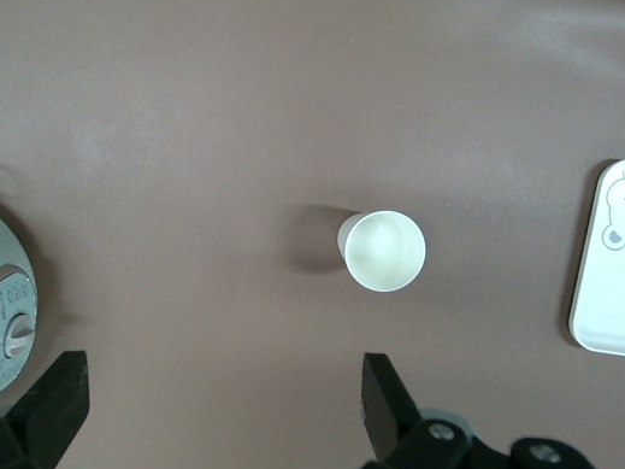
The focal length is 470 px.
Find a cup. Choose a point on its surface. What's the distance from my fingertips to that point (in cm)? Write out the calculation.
Where the fingertips would meet: at (224, 378), depth ≈ 16.4 cm
Cup: at (383, 247), depth ≈ 46.5 cm
Forward = object depth - fingertip depth = 46.5 - 16.4 = 30.1 cm
Right of the fingertips ≈ 13.9 cm
Down from the fingertips ≈ -1.6 cm
Straight-line distance = sqrt(forward^2 + right^2 + down^2) = sqrt(30.1^2 + 13.9^2 + (-1.6)^2) = 33.2 cm
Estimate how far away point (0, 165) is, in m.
0.505
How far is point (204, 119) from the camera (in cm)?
50.8
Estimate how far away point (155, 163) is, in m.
0.510
